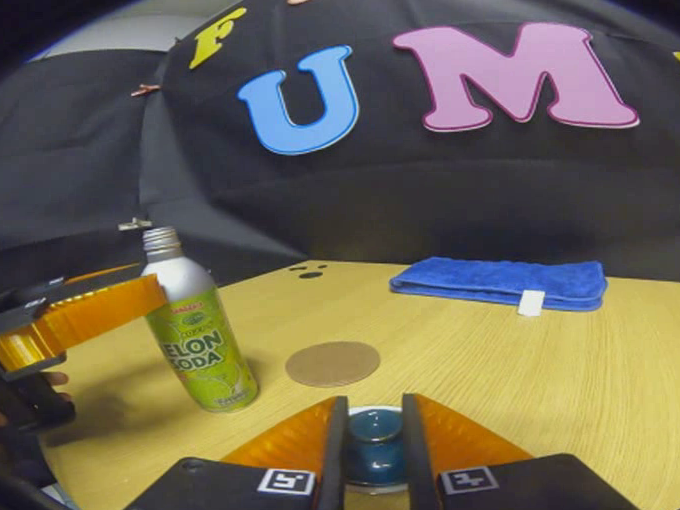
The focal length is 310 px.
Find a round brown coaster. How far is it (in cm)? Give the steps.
Position in the image: (332, 363)
Endpoints: (286, 368), (380, 360)
Span in the image = sqrt((380 - 286)^2 + (368 - 360)^2) = 94 px
Physical span: about 10.1 cm
Distance = focal length * physical span / span in the image = 310 * 10.1 / 94 = 33.3 cm
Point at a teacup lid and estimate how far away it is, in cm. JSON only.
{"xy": [374, 432], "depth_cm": 11.6}
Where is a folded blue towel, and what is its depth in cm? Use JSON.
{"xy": [499, 281], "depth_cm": 43.6}
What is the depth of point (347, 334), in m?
0.378
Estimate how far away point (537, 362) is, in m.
0.254
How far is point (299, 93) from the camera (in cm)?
46.9
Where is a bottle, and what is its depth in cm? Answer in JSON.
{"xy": [200, 335], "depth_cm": 19.2}
